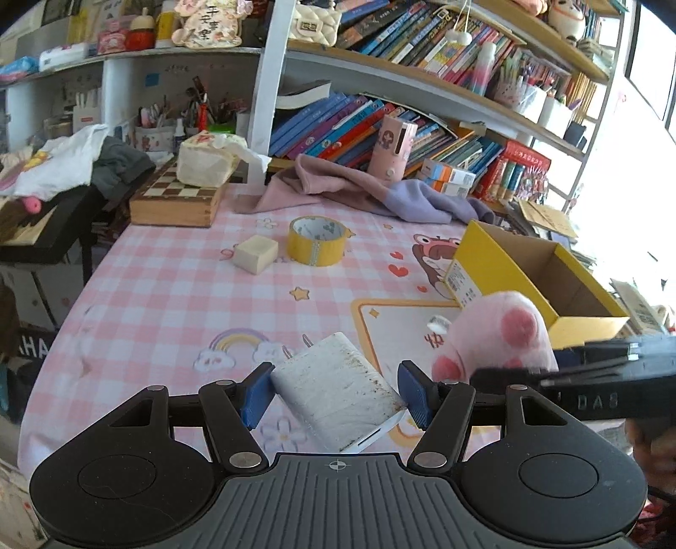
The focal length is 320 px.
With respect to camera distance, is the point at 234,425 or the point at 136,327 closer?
the point at 234,425

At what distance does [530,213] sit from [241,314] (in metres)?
0.73

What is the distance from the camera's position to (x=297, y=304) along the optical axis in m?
0.39

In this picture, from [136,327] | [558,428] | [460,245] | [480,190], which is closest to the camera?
[558,428]

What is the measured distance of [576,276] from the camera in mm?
458

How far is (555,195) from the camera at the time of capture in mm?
860

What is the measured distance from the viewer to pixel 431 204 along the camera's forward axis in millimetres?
667

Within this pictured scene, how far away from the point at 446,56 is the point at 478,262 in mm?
569

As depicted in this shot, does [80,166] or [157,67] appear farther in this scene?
[157,67]

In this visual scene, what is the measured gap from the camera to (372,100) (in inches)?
26.13

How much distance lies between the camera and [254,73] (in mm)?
713

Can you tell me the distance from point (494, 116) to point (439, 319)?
69.1 centimetres

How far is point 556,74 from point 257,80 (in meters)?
0.86

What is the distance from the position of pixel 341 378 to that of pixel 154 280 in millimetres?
337

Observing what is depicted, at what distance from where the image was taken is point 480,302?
193 millimetres

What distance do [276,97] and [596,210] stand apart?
1.52m

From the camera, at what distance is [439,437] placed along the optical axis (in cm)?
6.8

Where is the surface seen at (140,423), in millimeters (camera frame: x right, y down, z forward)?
(-60, 39, 75)

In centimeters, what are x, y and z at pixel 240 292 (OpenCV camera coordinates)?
(-12.4, 0.1, 38.1)

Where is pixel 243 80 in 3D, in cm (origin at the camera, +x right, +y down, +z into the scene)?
(-27.0, -59.4, 71.6)

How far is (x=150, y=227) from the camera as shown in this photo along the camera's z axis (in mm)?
447

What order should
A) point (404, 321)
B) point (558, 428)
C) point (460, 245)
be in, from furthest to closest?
point (460, 245), point (404, 321), point (558, 428)
